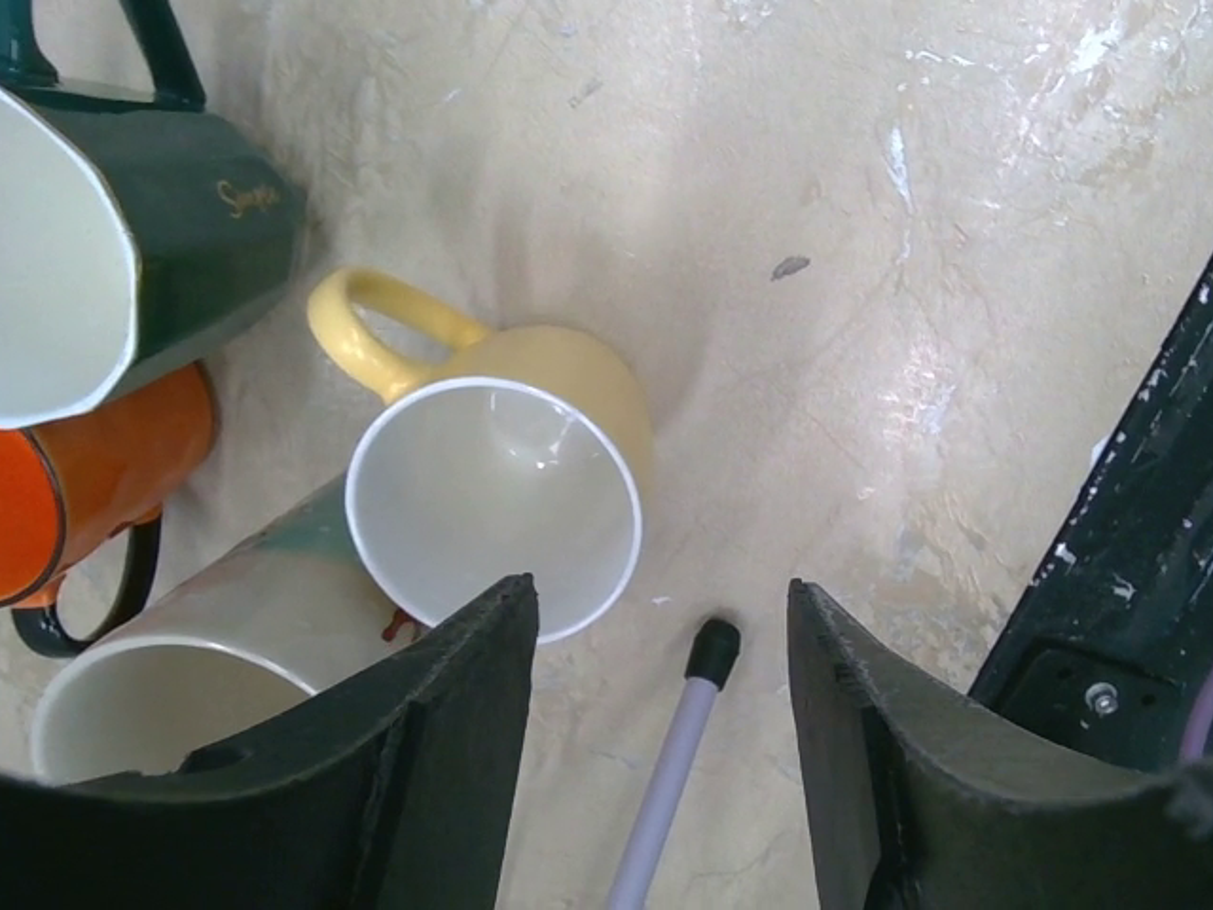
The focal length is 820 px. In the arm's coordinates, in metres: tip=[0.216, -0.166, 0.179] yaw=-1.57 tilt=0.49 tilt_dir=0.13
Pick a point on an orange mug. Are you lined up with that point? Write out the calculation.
Orange mug: at (8, 497)
Going straight down, the gripper lands at: (708, 369)
Error right in the picture ≈ -0.253 m
Error up in the picture ≈ -0.044 m
Picture right, in the arm's axes = (cos(yaw), sin(yaw)) = (cos(-1.57), sin(-1.57)) = (0.001, -1.000)
Picture up, in the arm's axes = (-sin(yaw), cos(yaw)) = (1.000, 0.001)
Move = error right × picture right + error up × picture up = -0.253 × (0.001, -1.000) + (-0.044) × (1.000, 0.001) = (-0.044, 0.253) m
Target = tip + move = (0.216, -0.166) + (-0.044, 0.253) = (0.172, 0.087) m
Distance to move = √((-0.044)² + 0.253²) = 0.257 m
Lined up (within 0.02 m)? 0.257 ≥ 0.02, so no
